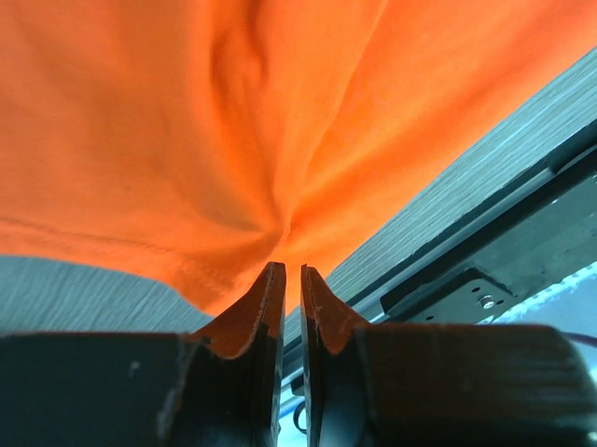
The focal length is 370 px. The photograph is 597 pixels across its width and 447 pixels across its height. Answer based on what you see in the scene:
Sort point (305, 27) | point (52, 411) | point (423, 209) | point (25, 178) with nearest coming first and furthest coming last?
point (52, 411) < point (305, 27) < point (25, 178) < point (423, 209)

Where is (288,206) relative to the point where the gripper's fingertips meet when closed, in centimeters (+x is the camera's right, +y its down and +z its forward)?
(-0.1, -2.7, 0.9)

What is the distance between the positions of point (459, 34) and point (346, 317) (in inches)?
3.87

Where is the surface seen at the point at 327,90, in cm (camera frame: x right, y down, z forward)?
(0.9, -4.4, 12.0)

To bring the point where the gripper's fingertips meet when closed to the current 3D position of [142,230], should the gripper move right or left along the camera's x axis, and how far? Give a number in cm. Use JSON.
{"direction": "left", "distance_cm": 6.4}

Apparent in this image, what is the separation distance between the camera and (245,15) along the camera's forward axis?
10.6 cm

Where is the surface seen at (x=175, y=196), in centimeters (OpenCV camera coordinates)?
(-5.1, -1.2, 15.0)

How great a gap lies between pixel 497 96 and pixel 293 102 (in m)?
0.076

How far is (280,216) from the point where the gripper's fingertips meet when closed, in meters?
0.026

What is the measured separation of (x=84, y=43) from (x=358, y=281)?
0.187m

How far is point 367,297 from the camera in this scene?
0.272 m

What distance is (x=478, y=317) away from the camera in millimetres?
298

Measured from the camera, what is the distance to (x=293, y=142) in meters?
0.133

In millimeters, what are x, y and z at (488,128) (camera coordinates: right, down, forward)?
(74, -38, 142)

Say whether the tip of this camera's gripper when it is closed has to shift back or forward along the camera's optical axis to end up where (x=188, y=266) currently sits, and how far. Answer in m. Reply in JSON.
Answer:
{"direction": "forward", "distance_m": 0.022}

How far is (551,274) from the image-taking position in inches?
10.71

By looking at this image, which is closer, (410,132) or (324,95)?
(324,95)

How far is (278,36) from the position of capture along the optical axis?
0.343 ft

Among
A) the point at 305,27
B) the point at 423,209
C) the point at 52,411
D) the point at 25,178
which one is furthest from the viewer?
the point at 423,209

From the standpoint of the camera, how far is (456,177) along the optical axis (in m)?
0.183

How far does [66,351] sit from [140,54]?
102 mm

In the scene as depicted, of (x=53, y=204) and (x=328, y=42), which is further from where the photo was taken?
(x=53, y=204)

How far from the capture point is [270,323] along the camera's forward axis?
8.5 centimetres

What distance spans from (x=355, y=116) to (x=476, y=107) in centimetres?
4.5

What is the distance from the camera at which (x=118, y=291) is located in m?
0.195

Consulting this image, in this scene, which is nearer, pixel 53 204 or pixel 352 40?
pixel 352 40

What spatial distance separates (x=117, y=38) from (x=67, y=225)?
3.09 inches
